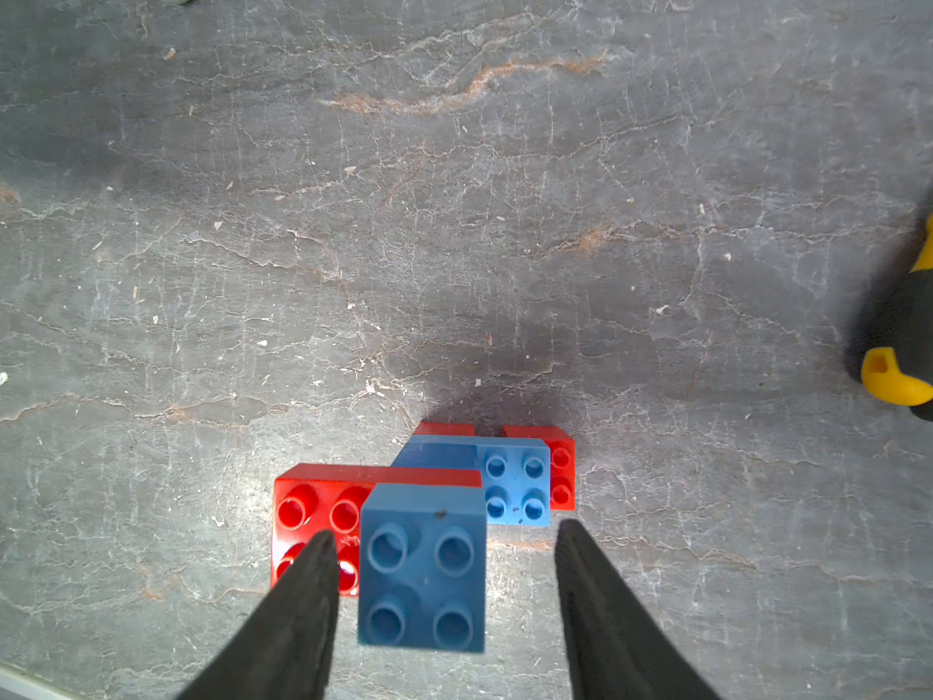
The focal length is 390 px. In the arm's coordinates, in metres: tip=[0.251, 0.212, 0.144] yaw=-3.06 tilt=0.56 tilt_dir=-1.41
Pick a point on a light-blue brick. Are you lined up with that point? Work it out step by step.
Light-blue brick: pixel (422, 587)
Going straight down, the gripper lands at: (445, 563)
Gap right in the image: about -0.005 m
Gap up in the image: about -0.005 m
Image right, in the arm's axes = (cos(yaw), sin(yaw)) = (cos(-3.06), sin(-3.06)) = (-0.997, -0.082)
Image up, in the arm's axes = (-sin(yaw), cos(yaw)) = (0.082, -0.997)
Move = gap right * image right + gap up * image up = -0.005 * (-0.997, -0.082) + (-0.005) * (0.082, -0.997) = (0.005, 0.005) m
New position = tip + move = (0.251, 0.212) + (0.005, 0.005) = (0.256, 0.217) m
Length of the move = sqrt(0.005^2 + 0.005^2) = 0.007 m
Lined up (within 0.02 m)? 0.007 < 0.02, so yes
